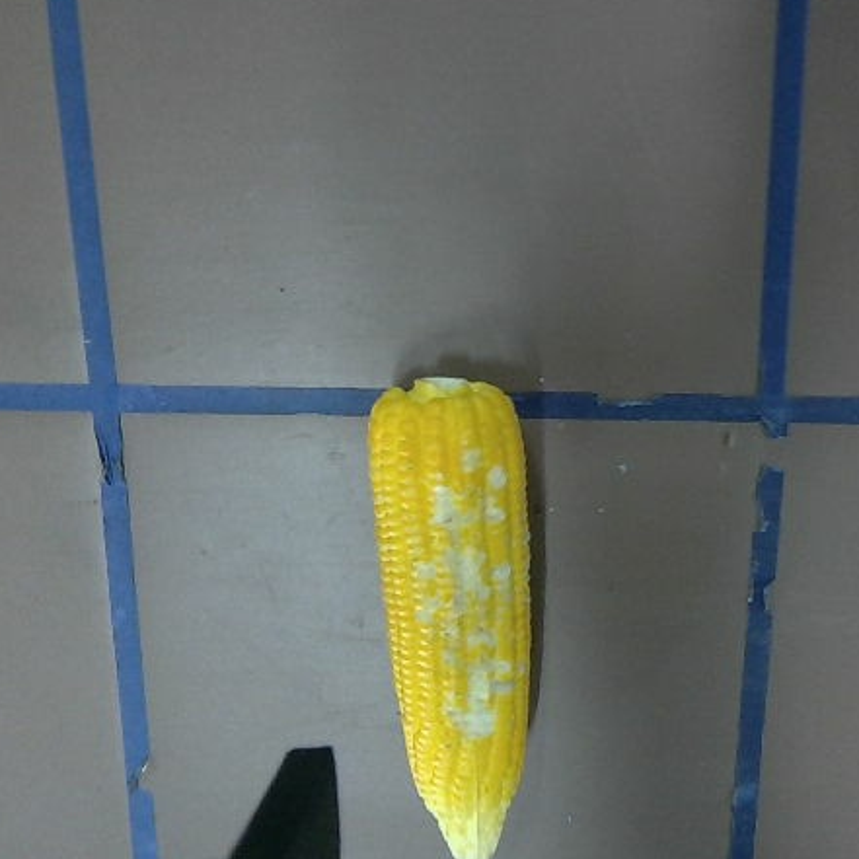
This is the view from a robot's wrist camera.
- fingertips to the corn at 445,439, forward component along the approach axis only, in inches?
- 5.1 in along the approach axis.
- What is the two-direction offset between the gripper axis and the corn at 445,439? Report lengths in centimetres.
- To line the gripper up with the corn at 445,439 in its own frame, it should move 4.2 cm left and 4.4 cm up.
